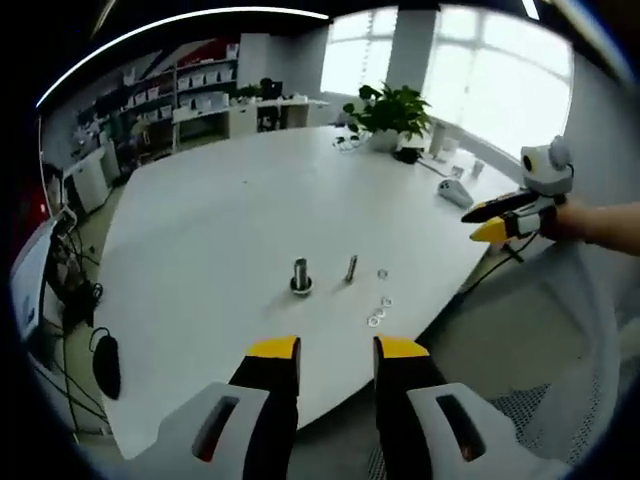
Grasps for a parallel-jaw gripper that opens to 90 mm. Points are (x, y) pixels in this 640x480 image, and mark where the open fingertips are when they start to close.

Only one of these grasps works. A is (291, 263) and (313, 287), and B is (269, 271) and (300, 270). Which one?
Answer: A

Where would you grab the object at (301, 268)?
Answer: [[284, 275], [316, 275]]

